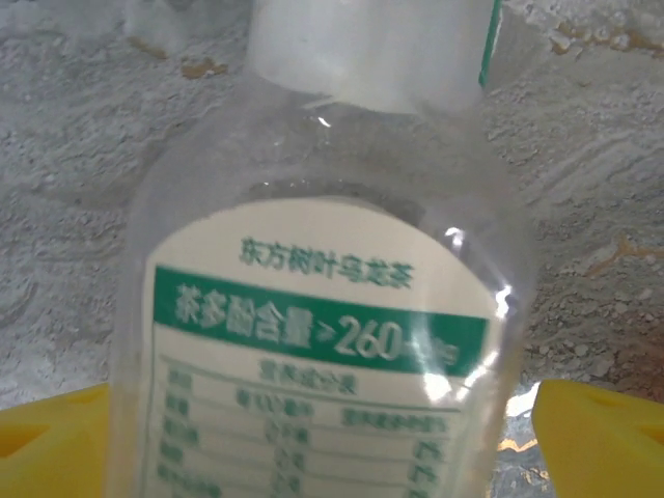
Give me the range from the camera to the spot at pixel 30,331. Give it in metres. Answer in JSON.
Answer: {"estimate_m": 0.119}
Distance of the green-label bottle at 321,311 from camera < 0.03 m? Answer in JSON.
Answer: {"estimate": false}
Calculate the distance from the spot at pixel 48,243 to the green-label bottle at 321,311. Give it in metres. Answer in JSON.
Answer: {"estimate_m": 0.106}
